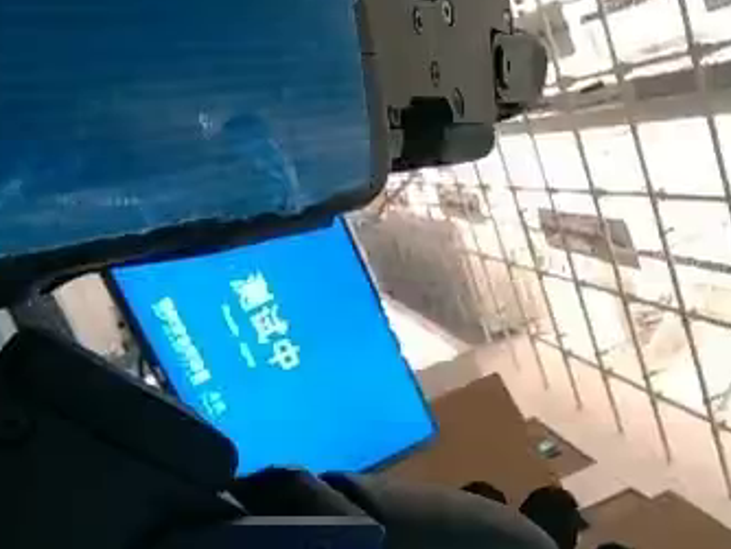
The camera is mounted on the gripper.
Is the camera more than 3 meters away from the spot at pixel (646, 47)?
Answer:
Yes.
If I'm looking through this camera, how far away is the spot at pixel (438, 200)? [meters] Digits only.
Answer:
5.76
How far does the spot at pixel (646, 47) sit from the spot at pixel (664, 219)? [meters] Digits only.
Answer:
0.82
